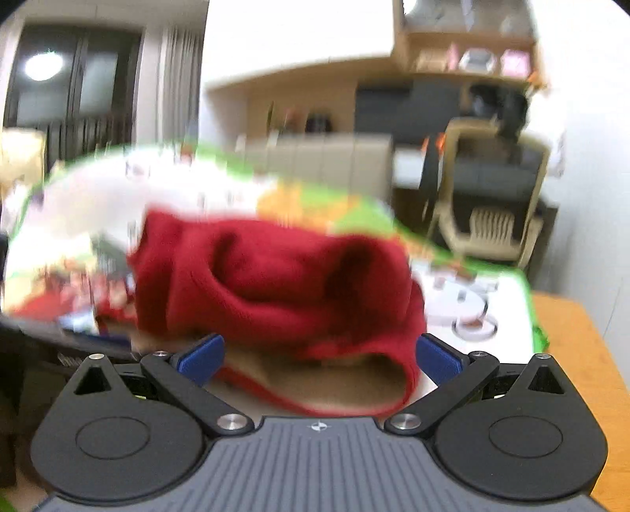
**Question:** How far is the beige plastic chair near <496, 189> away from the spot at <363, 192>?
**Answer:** 69.6 cm

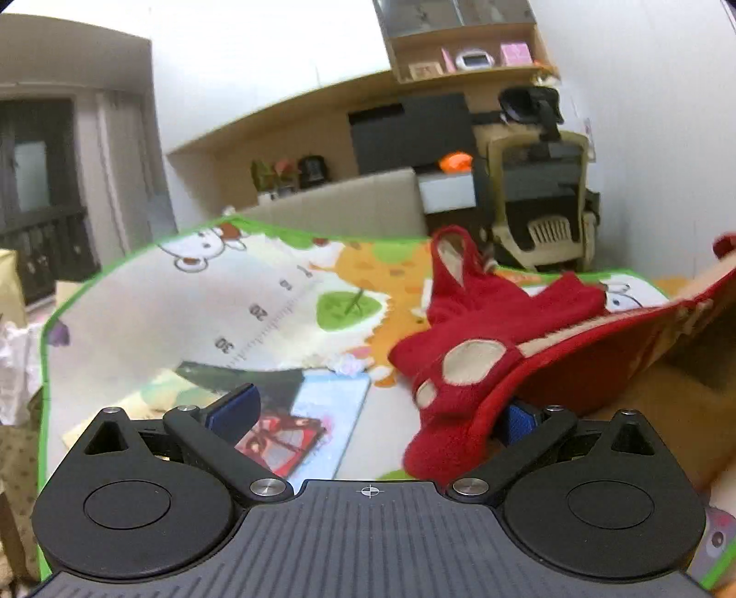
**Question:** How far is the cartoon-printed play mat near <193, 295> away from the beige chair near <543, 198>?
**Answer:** 122.8 cm

